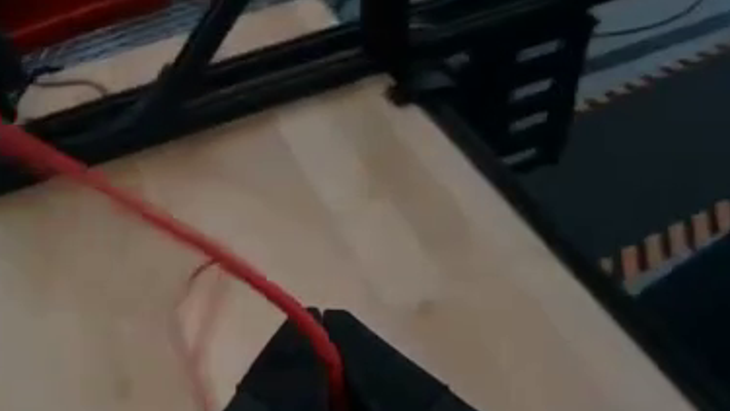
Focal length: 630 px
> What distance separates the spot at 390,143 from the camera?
0.53 meters
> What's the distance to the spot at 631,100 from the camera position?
1.73 meters
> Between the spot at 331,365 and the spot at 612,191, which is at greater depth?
the spot at 612,191
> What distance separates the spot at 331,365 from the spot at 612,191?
1.50 meters
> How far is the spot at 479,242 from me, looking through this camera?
0.45 meters
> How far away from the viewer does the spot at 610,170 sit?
1.54 meters
